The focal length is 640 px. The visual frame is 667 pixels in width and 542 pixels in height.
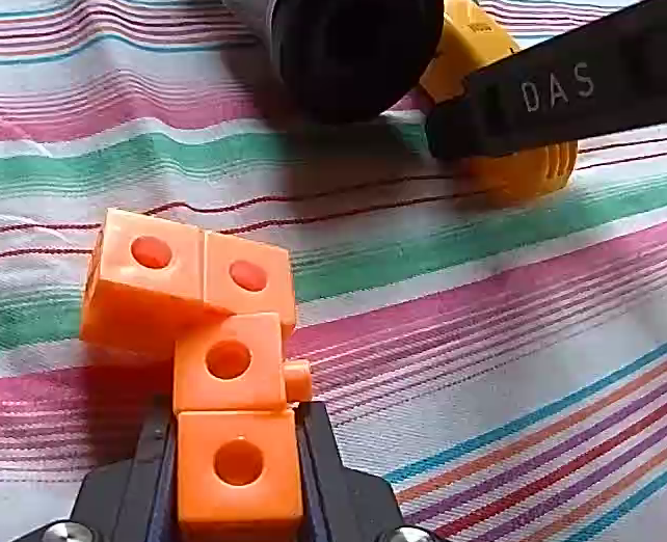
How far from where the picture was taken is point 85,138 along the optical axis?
159 millimetres

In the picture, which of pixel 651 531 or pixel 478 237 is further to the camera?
pixel 478 237

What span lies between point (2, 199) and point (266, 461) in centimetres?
9.5

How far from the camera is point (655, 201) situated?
213 millimetres

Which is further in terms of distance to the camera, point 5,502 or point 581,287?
point 581,287

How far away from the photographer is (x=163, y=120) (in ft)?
0.554

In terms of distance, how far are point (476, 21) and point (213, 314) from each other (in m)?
0.137

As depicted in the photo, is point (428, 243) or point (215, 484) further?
point (428, 243)

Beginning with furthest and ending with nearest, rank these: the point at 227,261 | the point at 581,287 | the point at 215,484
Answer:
the point at 581,287 > the point at 227,261 > the point at 215,484

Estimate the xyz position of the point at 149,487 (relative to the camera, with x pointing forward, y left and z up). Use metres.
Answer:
(0.086, 0.026, -0.032)

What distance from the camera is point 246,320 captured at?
113 mm

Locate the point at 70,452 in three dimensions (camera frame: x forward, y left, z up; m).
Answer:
(0.109, 0.048, -0.035)

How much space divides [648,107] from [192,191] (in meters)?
0.109

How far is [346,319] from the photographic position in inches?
5.78

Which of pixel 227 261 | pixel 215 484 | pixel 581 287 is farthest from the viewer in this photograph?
pixel 581 287

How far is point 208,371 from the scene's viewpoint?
0.106 metres

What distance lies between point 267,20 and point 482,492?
0.137 metres

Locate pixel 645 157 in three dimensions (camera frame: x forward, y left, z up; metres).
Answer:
(0.230, -0.126, 0.043)

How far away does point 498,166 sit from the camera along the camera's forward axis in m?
0.182

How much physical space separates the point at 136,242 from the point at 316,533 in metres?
0.061

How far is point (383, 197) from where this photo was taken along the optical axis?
17.5 centimetres

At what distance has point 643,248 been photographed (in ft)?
0.633

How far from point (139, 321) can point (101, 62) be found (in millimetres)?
104
